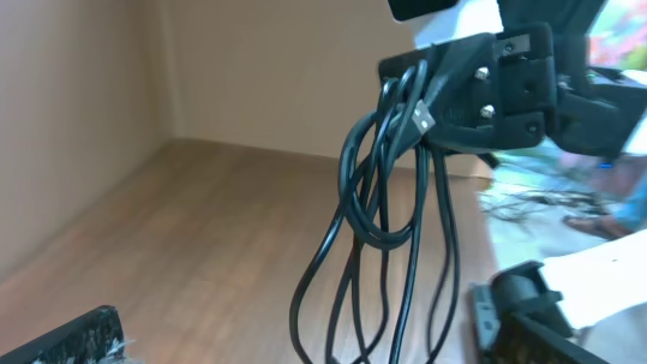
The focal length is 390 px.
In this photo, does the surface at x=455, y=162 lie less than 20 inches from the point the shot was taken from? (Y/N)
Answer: N.
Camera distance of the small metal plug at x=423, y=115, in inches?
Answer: It's 7.7 inches away.
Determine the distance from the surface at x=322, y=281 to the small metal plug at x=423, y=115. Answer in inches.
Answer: It comes to 19.0 inches.
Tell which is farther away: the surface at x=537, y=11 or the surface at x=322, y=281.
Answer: The surface at x=322, y=281.
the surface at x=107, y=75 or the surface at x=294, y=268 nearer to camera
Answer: the surface at x=294, y=268
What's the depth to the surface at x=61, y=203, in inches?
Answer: I'd say 27.9 inches.
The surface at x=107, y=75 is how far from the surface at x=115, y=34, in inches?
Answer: About 3.4 inches, straight-line.
